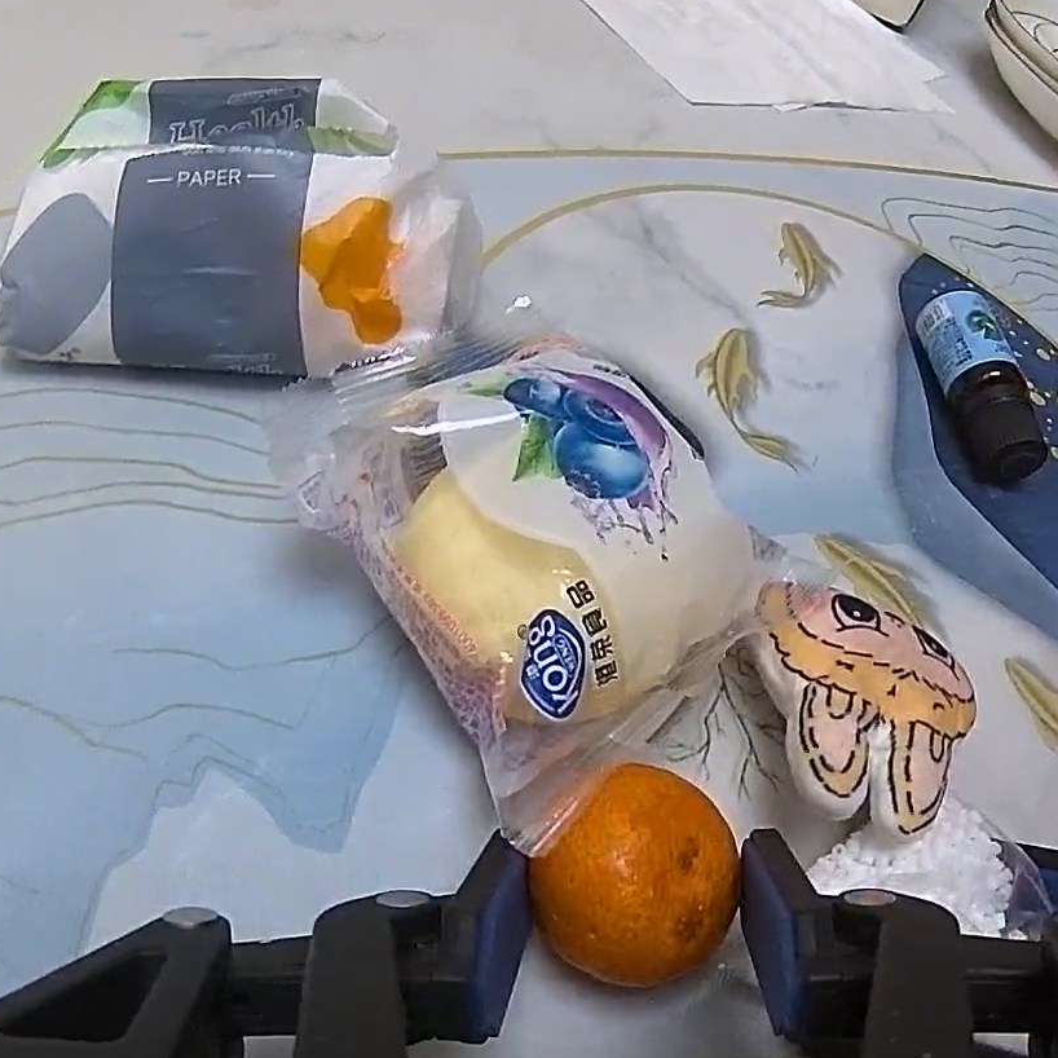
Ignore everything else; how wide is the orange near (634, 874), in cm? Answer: I'd put it at 3.0 centimetres.
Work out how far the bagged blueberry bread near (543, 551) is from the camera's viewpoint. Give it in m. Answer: The camera is 0.154 metres from the bagged blueberry bread near (543, 551).
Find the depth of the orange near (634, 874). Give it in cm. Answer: The orange near (634, 874) sits about 13.8 centimetres away.
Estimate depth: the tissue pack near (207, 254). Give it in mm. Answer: Depth: 184 millimetres.
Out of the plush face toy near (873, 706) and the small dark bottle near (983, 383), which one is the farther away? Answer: I'd go with the small dark bottle.
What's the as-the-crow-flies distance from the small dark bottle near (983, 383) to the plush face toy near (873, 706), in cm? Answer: 13.2 centimetres
